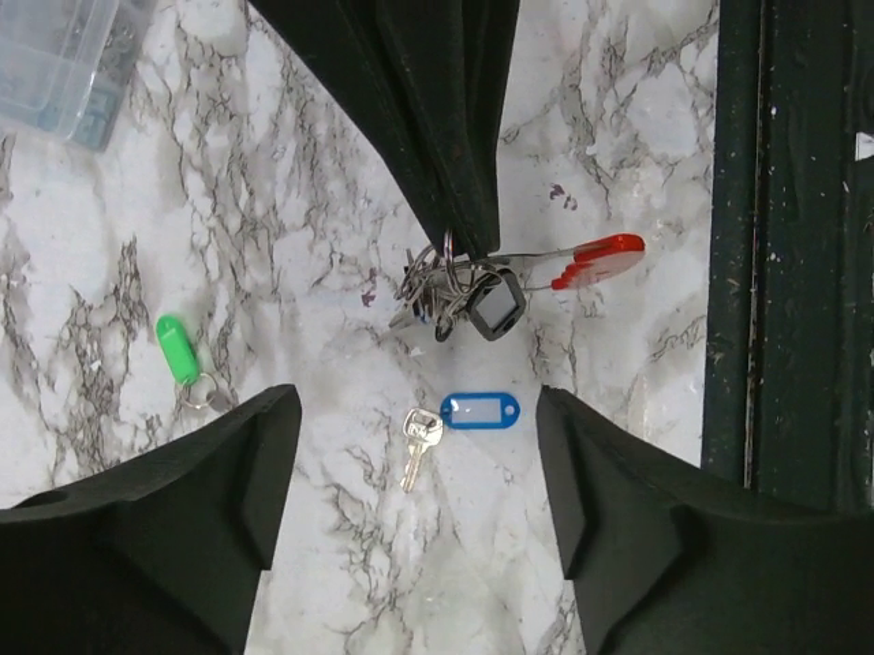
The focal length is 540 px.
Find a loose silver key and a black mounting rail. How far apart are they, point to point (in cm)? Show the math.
Loose silver key: at (418, 444), depth ~ 33.7 cm
Black mounting rail: at (779, 273), depth ~ 31.7 cm
Difference across the image ~ 24.1 cm
Depth difference = 33.7 - 31.7 = 2.0 cm
Straight-line distance = sqrt(difference across the image**2 + depth difference**2) = sqrt(24.1**2 + 2.0**2) = 24.2 cm
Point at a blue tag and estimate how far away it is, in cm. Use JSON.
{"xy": [481, 410], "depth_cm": 33.1}
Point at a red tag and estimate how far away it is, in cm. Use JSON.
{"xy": [601, 257], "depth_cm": 18.2}
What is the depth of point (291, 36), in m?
0.11
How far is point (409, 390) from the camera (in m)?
0.34
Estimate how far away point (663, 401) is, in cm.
32.1
